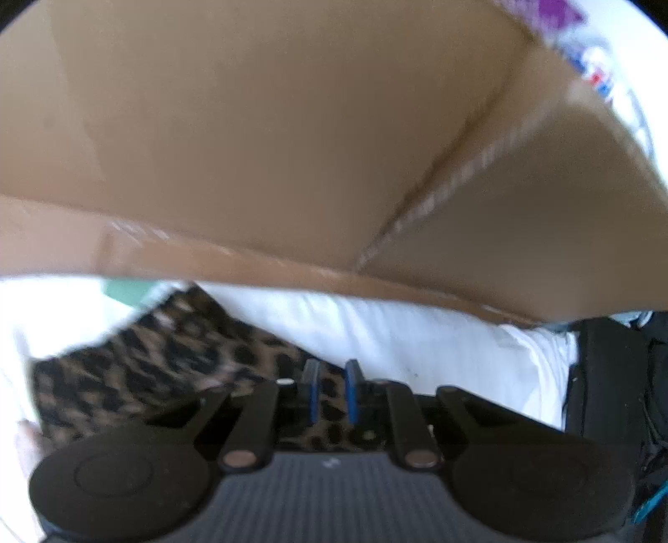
> Checking: how far is the brown cardboard box @ column 292, row 146 from my camera right now, in centimetres? No need to be exact.
13
> From the camera's point of view, is the spot at column 214, row 175 or the spot at column 130, row 239 farther away?
spot at column 130, row 239
> Please determine how far apart the brown cardboard box @ column 292, row 146 and the spot at column 130, row 239 are. Report lengths in centimetres. No need to be exact.
16
> What's the camera's distance to the spot at column 372, row 46, in centimetres? No need to be exact.
8
> Which is nearer to us in this shot, the spot at column 435, row 104 or the spot at column 368, row 294?
spot at column 435, row 104
> How much is the distance from the spot at column 435, row 104 to the spot at column 115, row 151, in centimetres? No need to be exact.
18
> How far from the camera would you say the spot at column 115, row 151 is, in centimetres? No need to be exact.
14
> What's the distance from my viewpoint to the spot at column 378, row 389, in centimetres? No need to be exact.
10
